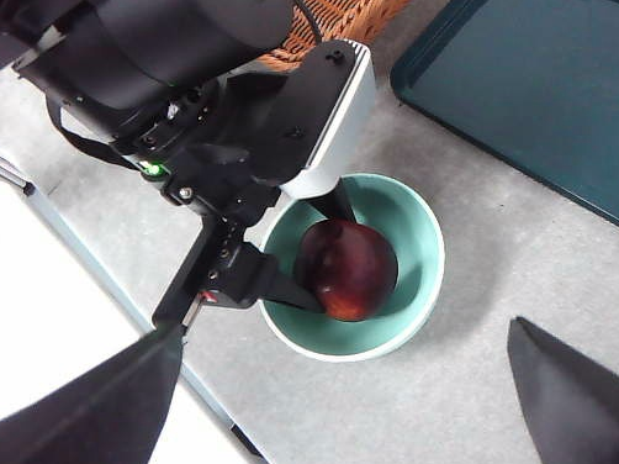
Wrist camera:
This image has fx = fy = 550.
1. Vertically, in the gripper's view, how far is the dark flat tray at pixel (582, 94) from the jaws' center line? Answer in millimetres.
up: 1
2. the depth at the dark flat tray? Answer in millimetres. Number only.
394
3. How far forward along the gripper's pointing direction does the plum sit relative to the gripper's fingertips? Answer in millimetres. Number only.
182
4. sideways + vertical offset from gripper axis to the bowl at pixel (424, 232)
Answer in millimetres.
right: 50, down: 73
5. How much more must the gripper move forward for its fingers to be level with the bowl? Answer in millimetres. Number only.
217
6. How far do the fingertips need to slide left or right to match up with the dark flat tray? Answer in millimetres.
right: 167
